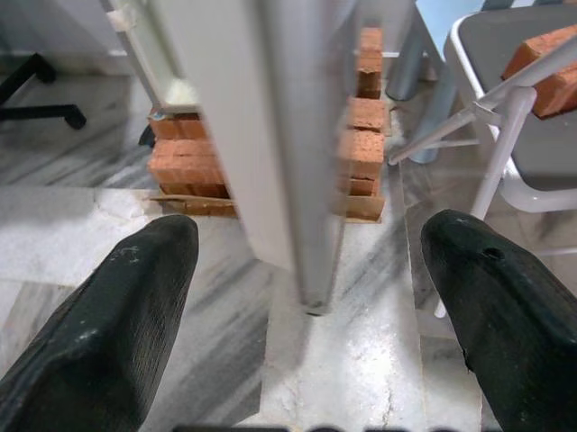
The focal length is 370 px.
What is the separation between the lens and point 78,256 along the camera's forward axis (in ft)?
2.981

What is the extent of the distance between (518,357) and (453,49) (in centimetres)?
61.7

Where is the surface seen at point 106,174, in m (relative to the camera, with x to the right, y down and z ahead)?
(-0.523, -0.118, 1.046)

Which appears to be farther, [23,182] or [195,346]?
[23,182]

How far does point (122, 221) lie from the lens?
0.951 m

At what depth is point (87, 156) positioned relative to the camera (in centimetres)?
109.0

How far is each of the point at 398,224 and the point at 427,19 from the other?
0.465 m

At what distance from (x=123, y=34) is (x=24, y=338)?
0.683m

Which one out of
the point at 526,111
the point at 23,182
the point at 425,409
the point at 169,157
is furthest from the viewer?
the point at 23,182

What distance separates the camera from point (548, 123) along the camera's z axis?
47.2cm

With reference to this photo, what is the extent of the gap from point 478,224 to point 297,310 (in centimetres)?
73.1

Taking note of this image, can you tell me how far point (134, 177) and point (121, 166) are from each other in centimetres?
6.5

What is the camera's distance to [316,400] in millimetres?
691

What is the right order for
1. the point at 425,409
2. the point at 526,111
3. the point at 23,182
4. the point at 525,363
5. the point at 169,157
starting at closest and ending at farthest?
the point at 525,363
the point at 526,111
the point at 425,409
the point at 169,157
the point at 23,182

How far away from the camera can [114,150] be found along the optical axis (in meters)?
1.094

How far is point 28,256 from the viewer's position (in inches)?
36.47

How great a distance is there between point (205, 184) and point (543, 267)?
0.883 metres

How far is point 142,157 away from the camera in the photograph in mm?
1070

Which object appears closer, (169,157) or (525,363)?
(525,363)

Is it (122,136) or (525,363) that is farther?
(122,136)

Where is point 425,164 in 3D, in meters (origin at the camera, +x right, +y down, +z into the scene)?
(0.347, -0.132, 0.942)

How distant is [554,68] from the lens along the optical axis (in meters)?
0.370

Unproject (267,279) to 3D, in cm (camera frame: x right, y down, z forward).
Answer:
(-5.3, 14.4, 83.1)
